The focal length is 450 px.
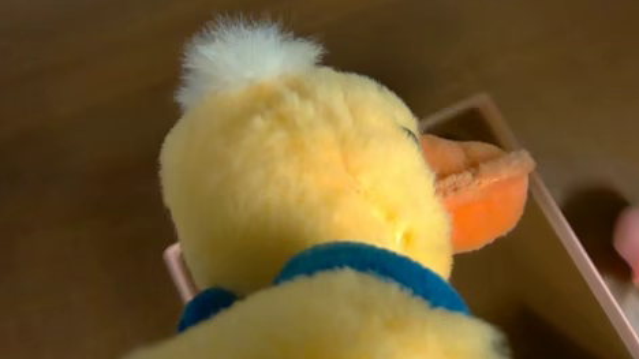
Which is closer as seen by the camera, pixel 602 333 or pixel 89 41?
pixel 602 333

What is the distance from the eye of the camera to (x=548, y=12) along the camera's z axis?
37.5cm

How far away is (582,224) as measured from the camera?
12.93 inches

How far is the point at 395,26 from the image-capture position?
36.6 cm

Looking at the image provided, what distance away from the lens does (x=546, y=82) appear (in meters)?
0.36

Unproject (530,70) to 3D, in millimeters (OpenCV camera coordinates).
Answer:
(178, -92, 360)

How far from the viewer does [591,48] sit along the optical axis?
0.37 metres

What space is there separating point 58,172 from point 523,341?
1.151 ft

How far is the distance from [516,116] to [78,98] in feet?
1.11

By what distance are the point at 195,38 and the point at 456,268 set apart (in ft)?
0.87

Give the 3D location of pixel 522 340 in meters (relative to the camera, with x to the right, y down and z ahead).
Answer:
(0.143, 0.114, 0.302)

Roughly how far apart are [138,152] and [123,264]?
8.0 cm

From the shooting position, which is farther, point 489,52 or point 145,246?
point 489,52

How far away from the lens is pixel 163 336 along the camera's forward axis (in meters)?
0.30

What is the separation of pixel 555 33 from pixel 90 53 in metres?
0.38

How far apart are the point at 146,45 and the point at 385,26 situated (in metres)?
0.19

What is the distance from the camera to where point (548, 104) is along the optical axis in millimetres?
353

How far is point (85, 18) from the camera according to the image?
35.8 centimetres

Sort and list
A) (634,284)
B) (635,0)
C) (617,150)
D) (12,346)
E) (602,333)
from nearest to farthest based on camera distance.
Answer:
(602,333), (12,346), (634,284), (617,150), (635,0)

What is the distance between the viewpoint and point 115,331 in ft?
0.99

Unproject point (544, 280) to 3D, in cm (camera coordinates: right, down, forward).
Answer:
(14.0, 6.3, 26.6)

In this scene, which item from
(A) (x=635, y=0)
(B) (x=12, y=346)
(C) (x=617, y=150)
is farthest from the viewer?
(A) (x=635, y=0)

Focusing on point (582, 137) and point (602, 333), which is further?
point (582, 137)
